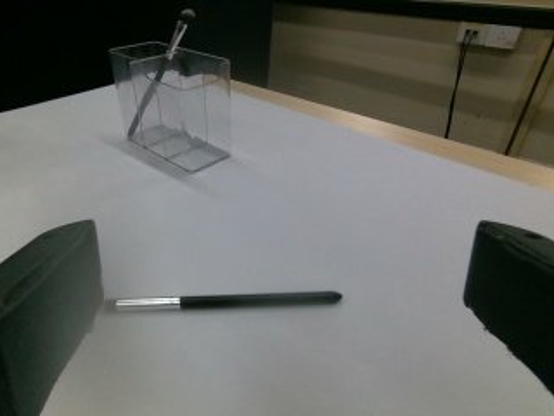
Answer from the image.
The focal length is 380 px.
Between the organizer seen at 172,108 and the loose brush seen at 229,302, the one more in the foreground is the loose brush.
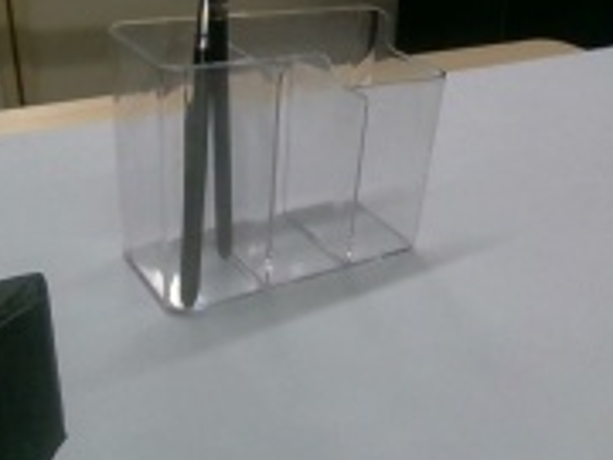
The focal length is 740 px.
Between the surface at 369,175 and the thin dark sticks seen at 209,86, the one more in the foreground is the thin dark sticks seen at 209,86.
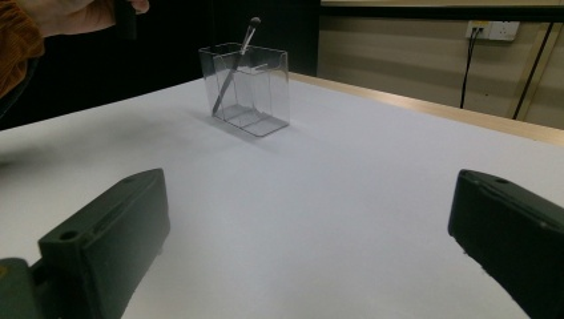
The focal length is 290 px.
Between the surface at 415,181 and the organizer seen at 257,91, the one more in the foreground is the surface at 415,181.
